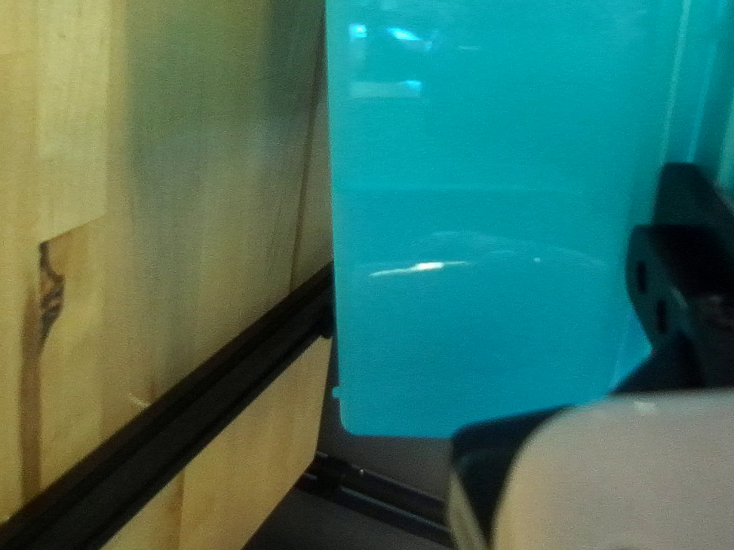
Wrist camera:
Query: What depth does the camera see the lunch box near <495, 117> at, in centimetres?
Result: Approximately 14.4 centimetres
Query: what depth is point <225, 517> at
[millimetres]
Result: Approximately 429 millimetres
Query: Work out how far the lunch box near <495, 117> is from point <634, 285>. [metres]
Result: Approximately 0.042 metres
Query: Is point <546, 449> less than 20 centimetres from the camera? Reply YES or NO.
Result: YES
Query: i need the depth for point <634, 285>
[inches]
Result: Approximately 5.9 inches
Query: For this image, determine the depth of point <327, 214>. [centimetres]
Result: Approximately 43.3 centimetres
